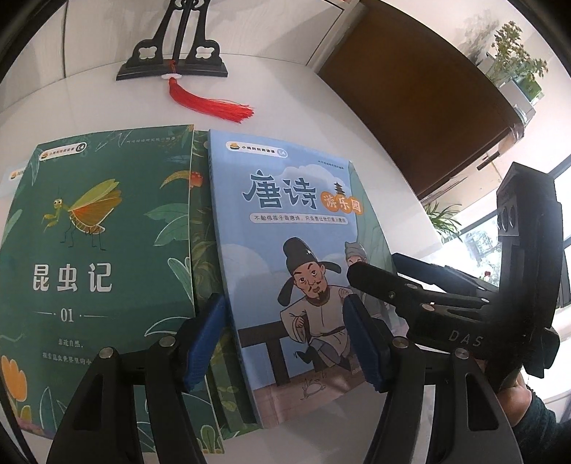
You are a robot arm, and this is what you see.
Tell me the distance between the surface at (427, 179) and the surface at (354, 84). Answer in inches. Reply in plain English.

The Euclidean distance from the surface at (427, 179) to the surface at (354, 84) measures 9 in.

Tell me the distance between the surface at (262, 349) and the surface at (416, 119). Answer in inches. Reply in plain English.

The Euclidean distance from the surface at (262, 349) to the surface at (416, 119) measures 16 in.

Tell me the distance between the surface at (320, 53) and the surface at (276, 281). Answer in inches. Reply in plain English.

The Euclidean distance from the surface at (320, 53) to the surface at (276, 281) measures 20 in.

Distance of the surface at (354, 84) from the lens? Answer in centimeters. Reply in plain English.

The estimated depth of the surface at (354, 84) from the camera is 37 cm.

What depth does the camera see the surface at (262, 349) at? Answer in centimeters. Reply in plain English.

The distance between the lens and the surface at (262, 349) is 11 cm.

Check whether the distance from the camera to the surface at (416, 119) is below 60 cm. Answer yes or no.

yes

